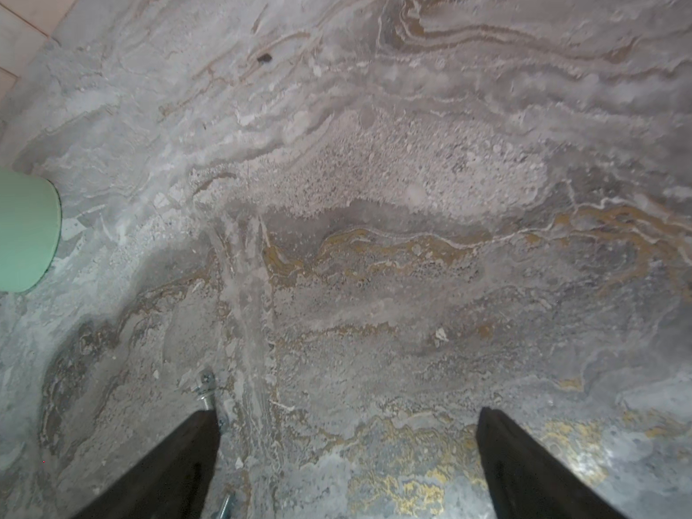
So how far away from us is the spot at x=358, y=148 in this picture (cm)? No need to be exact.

The spot at x=358, y=148 sits about 18 centimetres away.

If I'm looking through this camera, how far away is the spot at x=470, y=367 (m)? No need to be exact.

Looks like 0.15 metres.

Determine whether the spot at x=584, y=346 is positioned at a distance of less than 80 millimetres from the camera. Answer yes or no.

No

